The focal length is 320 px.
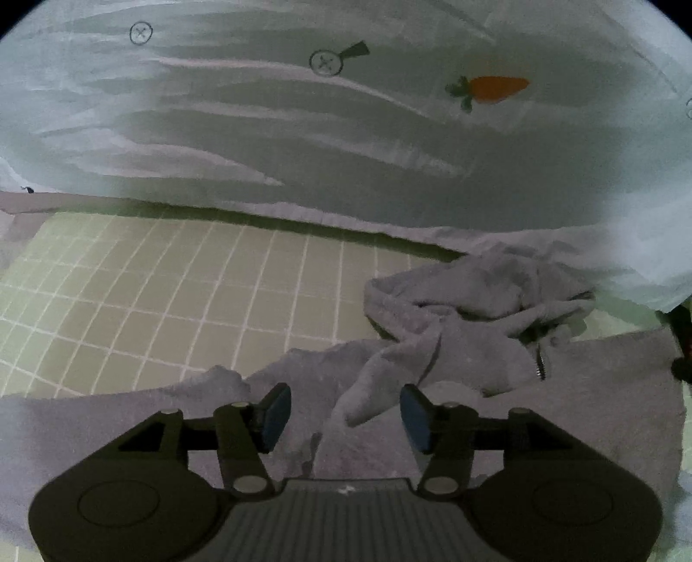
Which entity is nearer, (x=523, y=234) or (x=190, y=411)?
(x=190, y=411)

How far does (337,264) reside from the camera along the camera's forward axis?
33.0 centimetres

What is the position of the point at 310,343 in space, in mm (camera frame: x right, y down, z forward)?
(-31, 25, 262)

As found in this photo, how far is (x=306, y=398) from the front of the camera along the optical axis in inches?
8.77

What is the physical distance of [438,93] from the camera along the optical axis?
8.80 inches

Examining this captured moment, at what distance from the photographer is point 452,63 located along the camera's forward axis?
0.656 ft

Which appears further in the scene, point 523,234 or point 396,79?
point 523,234

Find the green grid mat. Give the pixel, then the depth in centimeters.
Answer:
[173,293], 26.8 centimeters

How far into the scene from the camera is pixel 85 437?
16.6cm

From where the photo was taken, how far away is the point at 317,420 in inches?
8.38

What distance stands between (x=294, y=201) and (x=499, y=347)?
0.805ft

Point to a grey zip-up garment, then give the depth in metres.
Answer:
(454, 346), 0.246 metres

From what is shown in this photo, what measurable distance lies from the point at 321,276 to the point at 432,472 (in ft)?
0.867

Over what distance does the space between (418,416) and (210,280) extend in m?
0.248

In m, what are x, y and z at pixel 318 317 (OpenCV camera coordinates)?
(-0.026, 0.005, 0.281)

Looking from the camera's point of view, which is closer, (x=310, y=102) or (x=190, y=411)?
(x=190, y=411)

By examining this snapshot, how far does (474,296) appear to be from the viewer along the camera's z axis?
298 millimetres

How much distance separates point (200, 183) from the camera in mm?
305

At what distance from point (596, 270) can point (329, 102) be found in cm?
38.3
